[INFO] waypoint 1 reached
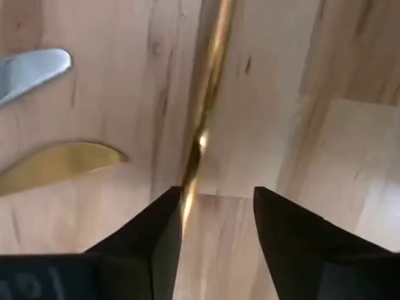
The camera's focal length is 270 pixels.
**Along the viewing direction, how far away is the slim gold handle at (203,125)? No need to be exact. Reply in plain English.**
The slim gold handle at (203,125) appears at a camera distance of 11 centimetres.

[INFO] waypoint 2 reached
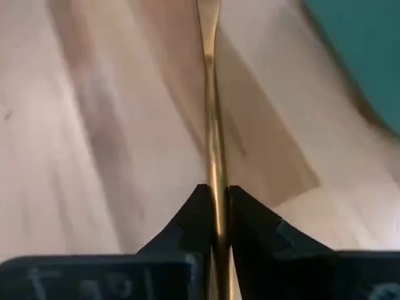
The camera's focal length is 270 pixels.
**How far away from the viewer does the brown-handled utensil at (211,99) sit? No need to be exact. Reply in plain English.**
The depth of the brown-handled utensil at (211,99) is 12 centimetres.

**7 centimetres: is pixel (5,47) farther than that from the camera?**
Yes.

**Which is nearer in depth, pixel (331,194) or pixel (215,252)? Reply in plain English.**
Comparing how far pixel (331,194) and pixel (215,252) are from the camera, the nearer is pixel (215,252).

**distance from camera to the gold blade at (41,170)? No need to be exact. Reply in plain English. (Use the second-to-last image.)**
Seen from the camera, the gold blade at (41,170) lies at a depth of 11 centimetres.

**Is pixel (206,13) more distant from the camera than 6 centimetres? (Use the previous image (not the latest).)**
Yes.

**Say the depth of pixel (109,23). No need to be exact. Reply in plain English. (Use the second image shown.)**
The image puts pixel (109,23) at a depth of 14 centimetres.

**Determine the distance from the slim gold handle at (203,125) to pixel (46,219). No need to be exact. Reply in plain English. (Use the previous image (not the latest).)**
The real-world distance between the slim gold handle at (203,125) and pixel (46,219) is approximately 8 centimetres.

